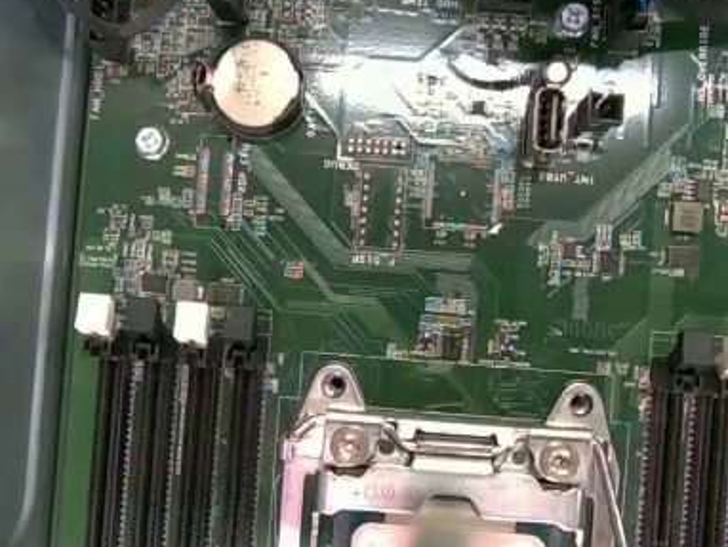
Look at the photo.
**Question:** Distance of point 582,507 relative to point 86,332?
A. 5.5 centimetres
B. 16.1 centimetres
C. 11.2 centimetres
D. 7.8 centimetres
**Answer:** C

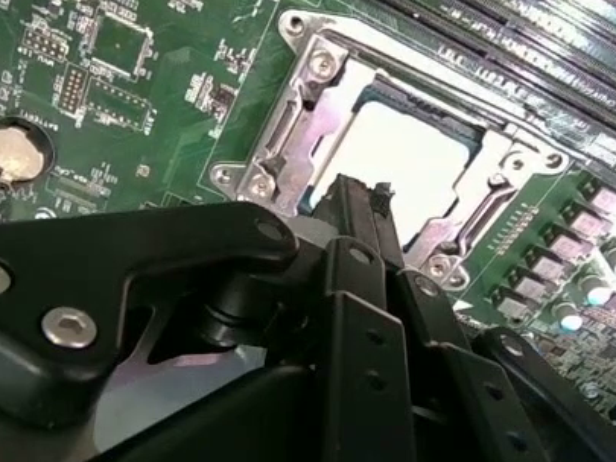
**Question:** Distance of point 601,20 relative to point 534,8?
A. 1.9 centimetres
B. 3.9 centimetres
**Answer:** A

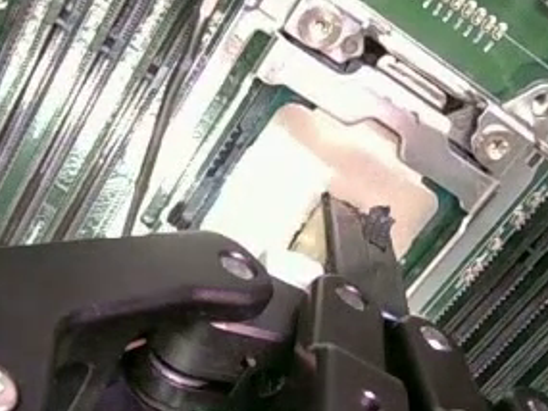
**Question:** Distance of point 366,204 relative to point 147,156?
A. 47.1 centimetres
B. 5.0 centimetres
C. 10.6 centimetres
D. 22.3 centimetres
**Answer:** B

